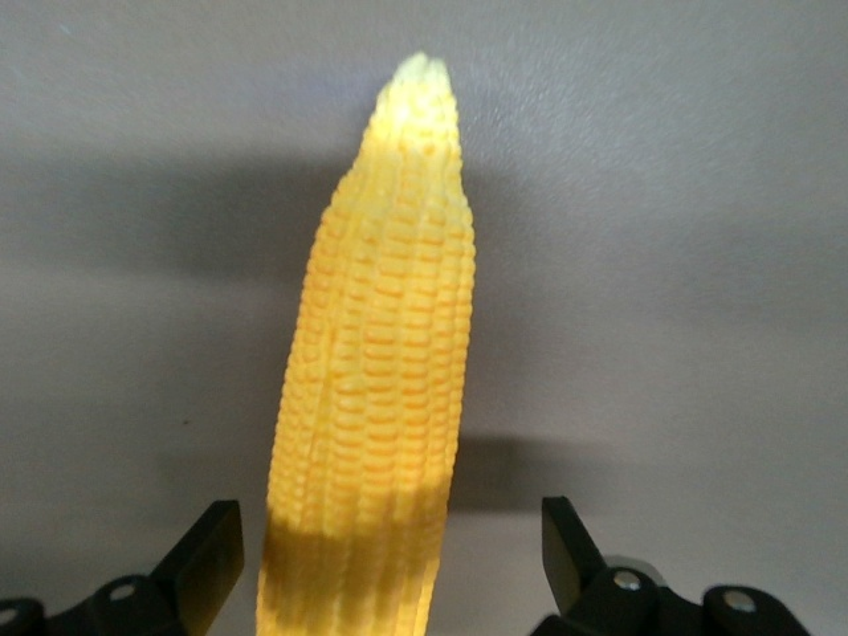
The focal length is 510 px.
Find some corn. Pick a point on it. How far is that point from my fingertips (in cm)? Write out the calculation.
Where the fingertips would meet: at (393, 506), depth ≈ 16.4 cm
Corn: at (375, 371), depth ≈ 11.6 cm
Forward = object depth - fingertip depth = 11.6 - 16.4 = -4.8 cm
Right of the fingertips ≈ -0.1 cm
Down from the fingertips ≈ -4.8 cm
Distance = √(forward² + right² + down²) = √((-4.8)² + (-0.1)² + (-4.8)²) = 6.8 cm
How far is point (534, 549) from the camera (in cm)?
17.5
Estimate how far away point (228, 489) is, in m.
0.168
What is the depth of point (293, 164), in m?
0.139
